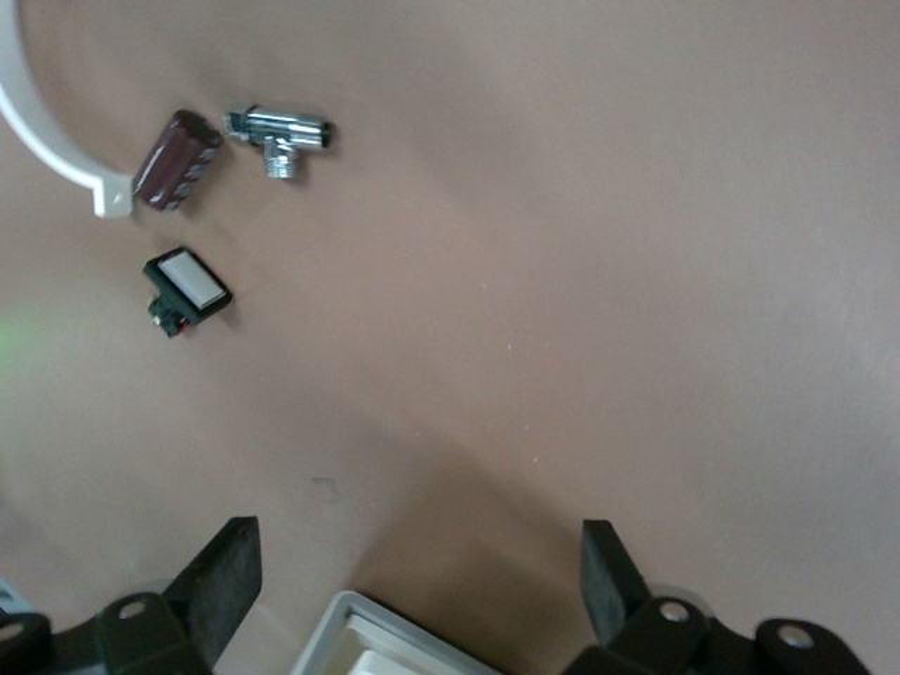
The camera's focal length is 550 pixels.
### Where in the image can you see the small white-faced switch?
x=187, y=288

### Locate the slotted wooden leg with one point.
not in view

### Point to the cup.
no cup in view

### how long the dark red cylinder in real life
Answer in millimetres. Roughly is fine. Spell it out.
sixty-six millimetres

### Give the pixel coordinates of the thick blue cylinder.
not in this picture

